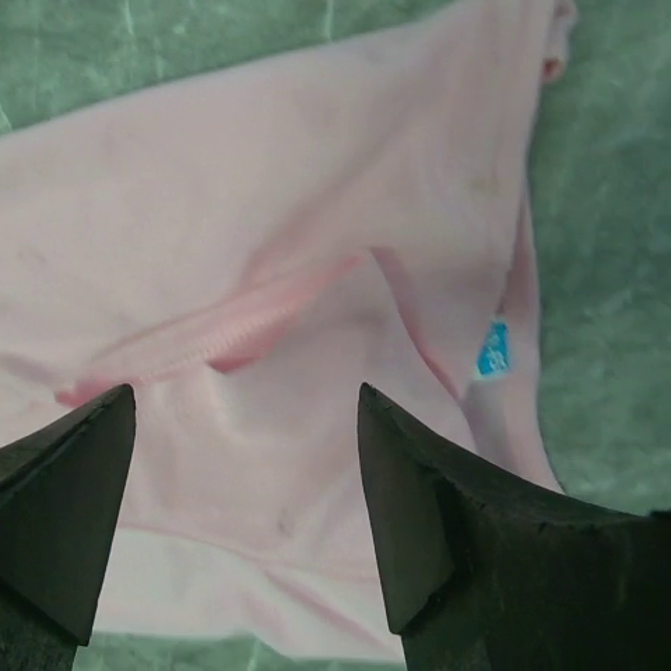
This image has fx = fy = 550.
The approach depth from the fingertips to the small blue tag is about 0.046 m.
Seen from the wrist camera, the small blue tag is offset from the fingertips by 0.095 m right.
